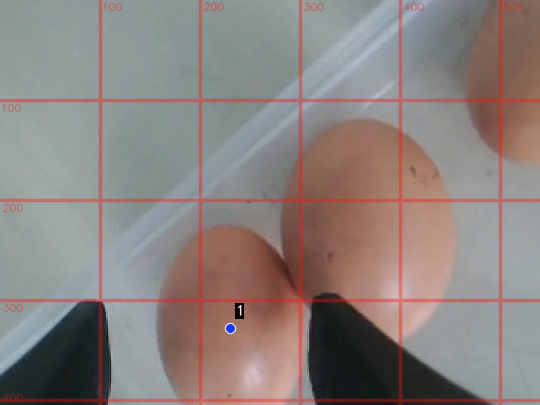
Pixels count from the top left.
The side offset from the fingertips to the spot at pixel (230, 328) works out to 0.6 centimeters right.
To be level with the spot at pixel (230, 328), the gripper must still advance 1.0 centimeters.
